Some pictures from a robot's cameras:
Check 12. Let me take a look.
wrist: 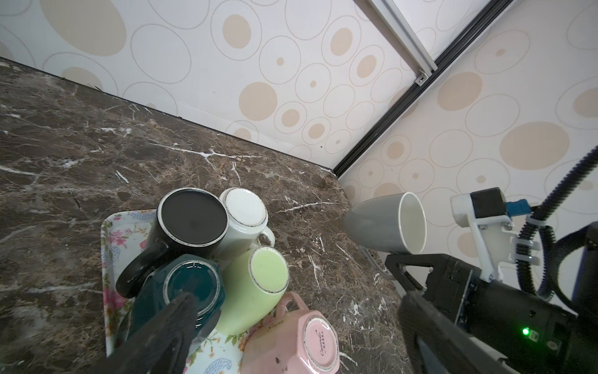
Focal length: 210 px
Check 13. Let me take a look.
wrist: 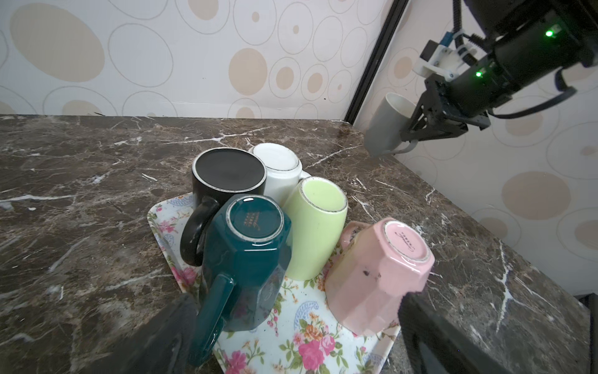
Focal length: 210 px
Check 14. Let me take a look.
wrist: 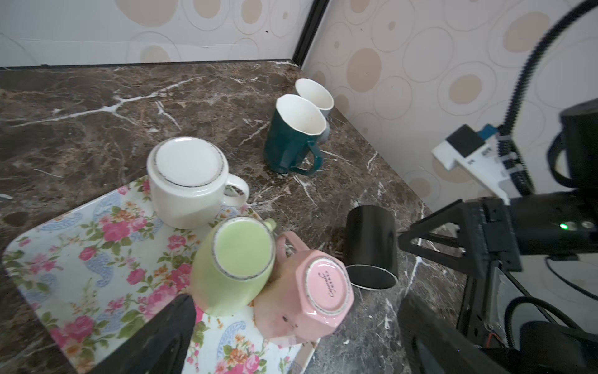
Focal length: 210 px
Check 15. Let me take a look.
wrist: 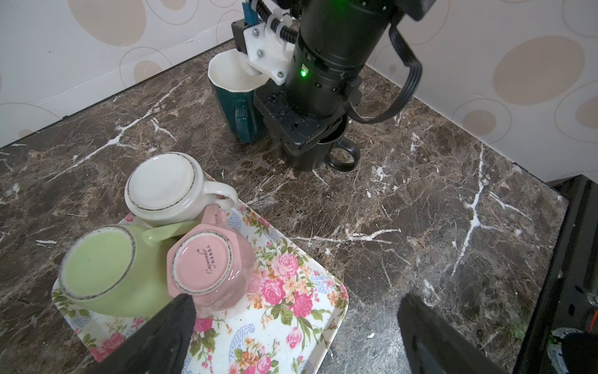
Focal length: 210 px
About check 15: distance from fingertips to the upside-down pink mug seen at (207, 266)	10.6 centimetres
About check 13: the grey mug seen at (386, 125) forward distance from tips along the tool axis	34.3 centimetres
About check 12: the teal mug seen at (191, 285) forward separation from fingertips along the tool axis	6.6 centimetres
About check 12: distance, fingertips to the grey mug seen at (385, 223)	22.7 centimetres
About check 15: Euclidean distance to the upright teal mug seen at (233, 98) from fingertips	24.5 centimetres
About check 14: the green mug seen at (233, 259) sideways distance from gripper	5.4 centimetres to the left
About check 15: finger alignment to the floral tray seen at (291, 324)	0.6 centimetres to the left; 16.4 centimetres down
